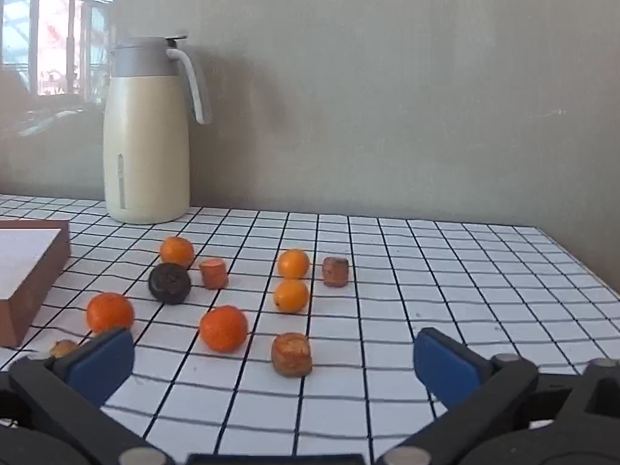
Say which is more distant from the camera: the dark round fruit located at column 170, row 283 or the brown ridged fruit located at column 291, row 354.
[A] the brown ridged fruit [B] the dark round fruit
Answer: B
Let me check the distance from the brown ridged fruit located at column 291, row 354 to the dark round fruit located at column 170, row 283.
[A] 155 mm [B] 225 mm [C] 326 mm [D] 473 mm
Answer: A
How wide do my fingers need to spread to hold the brown ridged fruit located at column 291, row 354?
[A] 30 mm [B] 16 mm [C] 115 mm [D] 59 mm
Answer: A
